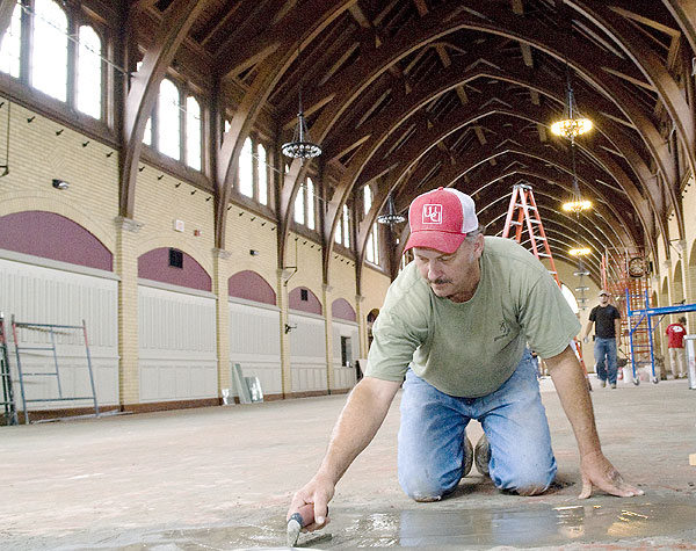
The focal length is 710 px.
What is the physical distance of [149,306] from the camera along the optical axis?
14.6 meters

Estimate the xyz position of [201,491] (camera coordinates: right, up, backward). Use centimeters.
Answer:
(-73, -107, -353)

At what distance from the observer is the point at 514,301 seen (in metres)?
2.71

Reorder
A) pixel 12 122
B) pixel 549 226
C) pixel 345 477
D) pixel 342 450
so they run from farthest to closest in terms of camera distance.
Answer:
pixel 549 226, pixel 12 122, pixel 345 477, pixel 342 450

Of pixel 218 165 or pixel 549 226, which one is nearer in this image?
pixel 218 165

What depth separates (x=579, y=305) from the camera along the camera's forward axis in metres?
47.1

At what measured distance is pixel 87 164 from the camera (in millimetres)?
12984

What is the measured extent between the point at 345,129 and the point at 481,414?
22008mm

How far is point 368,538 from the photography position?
2.37 meters

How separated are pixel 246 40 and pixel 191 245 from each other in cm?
538

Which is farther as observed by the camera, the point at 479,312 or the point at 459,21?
the point at 459,21

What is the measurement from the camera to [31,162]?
38.0 feet

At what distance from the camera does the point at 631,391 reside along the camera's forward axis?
12.9m

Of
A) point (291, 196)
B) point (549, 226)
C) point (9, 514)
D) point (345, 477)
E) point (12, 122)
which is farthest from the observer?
point (549, 226)

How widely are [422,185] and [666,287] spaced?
35.9ft

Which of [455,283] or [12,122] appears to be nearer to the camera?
[455,283]

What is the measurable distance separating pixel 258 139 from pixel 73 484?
17.1m

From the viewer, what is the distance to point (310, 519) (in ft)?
7.19

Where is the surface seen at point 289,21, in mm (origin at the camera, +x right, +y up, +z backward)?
(-1380, 5984, -16734)

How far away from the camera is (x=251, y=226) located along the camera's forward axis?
19.4 m

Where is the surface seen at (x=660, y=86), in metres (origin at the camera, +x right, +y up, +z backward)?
(7.25, 4.38, -16.47)

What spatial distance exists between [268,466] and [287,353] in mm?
16781

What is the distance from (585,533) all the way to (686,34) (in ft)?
45.5
